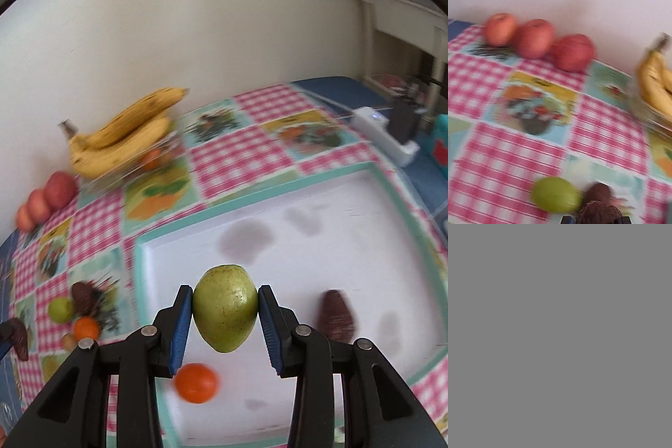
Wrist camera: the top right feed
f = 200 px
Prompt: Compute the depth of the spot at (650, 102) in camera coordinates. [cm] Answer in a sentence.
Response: Along the camera's viewing axis, the spot at (650, 102) is 29.2 cm out.

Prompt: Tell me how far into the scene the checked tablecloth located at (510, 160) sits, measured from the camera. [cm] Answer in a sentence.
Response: The checked tablecloth located at (510, 160) is at a depth of 23.2 cm.

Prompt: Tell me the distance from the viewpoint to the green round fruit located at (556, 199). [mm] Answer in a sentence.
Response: The green round fruit located at (556, 199) has a depth from the camera of 185 mm.

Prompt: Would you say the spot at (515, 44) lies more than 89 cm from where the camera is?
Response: no

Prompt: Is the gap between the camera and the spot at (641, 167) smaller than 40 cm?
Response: yes

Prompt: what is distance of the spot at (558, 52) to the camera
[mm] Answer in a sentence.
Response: In camera coordinates, the spot at (558, 52) has a depth of 351 mm.

